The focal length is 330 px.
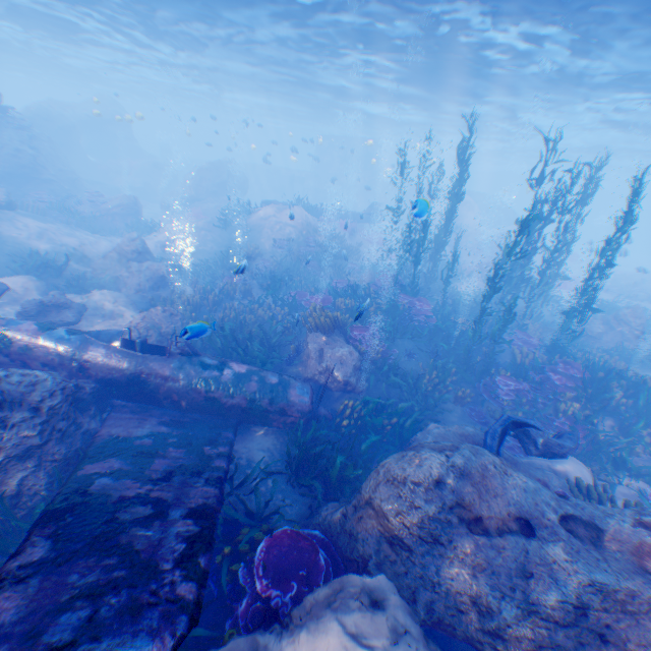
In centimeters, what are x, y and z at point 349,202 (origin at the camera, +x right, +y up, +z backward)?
(323, 1658, -4403)

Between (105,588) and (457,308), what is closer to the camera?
(105,588)

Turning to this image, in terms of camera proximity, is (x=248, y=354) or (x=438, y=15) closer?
(x=248, y=354)

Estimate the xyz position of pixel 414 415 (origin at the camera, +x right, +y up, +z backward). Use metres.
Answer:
(2.56, -2.59, -9.36)

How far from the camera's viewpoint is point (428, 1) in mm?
12961

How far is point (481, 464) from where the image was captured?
5.62 m

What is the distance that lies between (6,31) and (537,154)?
196 feet

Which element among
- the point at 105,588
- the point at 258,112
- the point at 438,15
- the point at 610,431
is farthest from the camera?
the point at 258,112

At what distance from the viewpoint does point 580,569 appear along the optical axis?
14.4ft

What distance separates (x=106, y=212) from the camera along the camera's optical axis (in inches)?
872

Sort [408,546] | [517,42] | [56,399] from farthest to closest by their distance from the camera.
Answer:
1. [517,42]
2. [56,399]
3. [408,546]

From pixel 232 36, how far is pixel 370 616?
26968 mm

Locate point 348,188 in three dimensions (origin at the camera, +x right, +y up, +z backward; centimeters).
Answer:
(310, 1856, -4416)

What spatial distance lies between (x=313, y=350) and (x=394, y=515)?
5905 mm

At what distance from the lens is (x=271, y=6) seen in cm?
1534

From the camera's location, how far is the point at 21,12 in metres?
21.2

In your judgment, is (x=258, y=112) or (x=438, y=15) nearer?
(x=438, y=15)

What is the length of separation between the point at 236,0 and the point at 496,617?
904 inches

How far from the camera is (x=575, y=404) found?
994cm

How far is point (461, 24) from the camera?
14.4m

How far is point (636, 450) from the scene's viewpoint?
29.7ft

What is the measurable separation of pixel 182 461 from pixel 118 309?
7759mm

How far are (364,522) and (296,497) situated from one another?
6.05 feet
